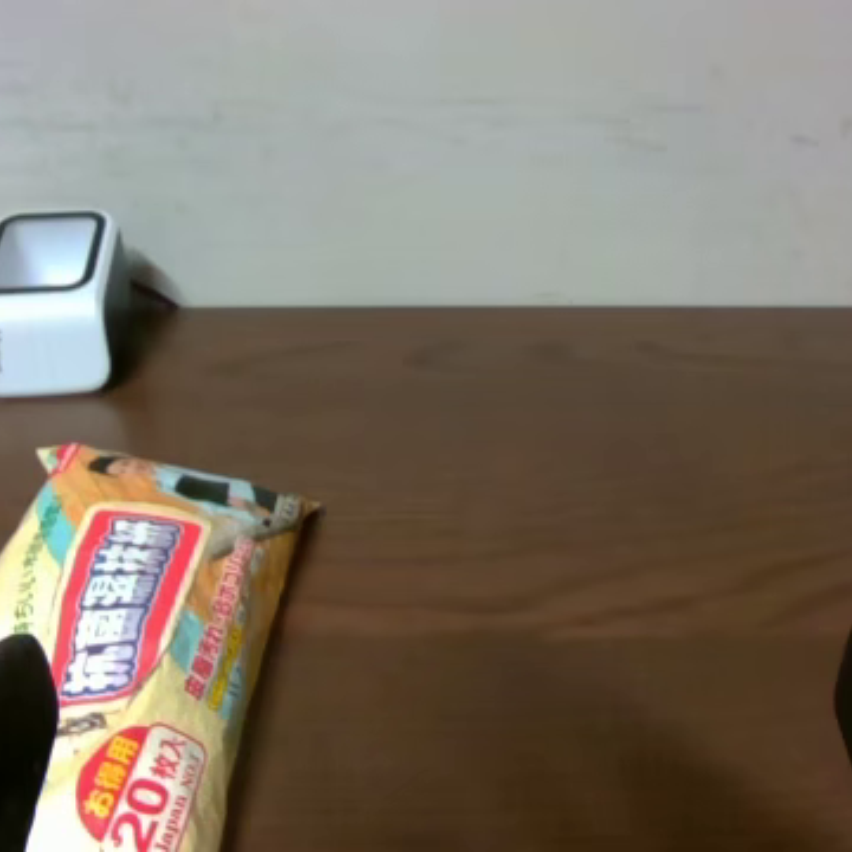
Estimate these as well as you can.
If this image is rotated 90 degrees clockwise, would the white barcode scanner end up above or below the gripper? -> Above
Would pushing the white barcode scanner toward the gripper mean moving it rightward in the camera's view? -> Yes
